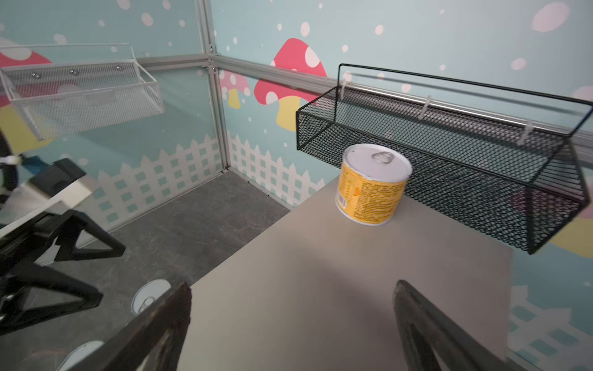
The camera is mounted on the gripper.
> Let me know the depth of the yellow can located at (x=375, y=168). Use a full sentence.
Relative to the camera, the yellow can located at (x=375, y=168) sits at a depth of 229 mm.
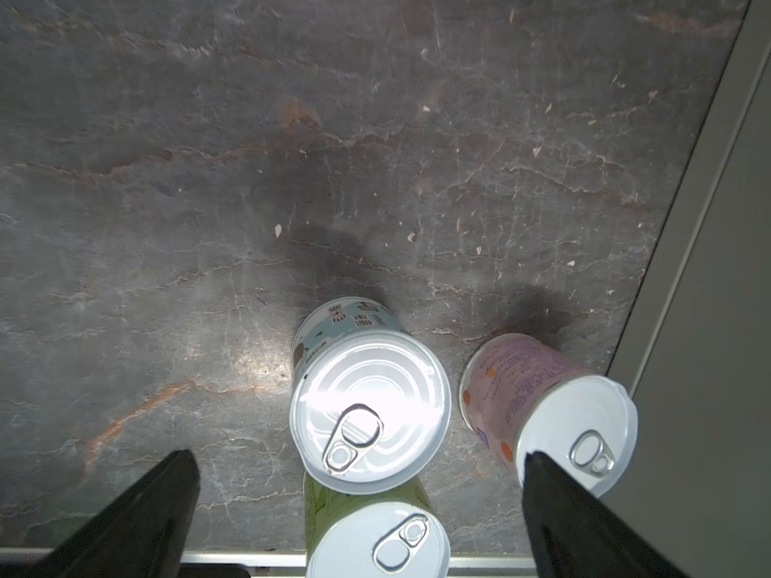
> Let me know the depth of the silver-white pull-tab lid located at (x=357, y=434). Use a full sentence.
Relative to the camera, the silver-white pull-tab lid located at (x=357, y=434) sits at a depth of 152 mm.
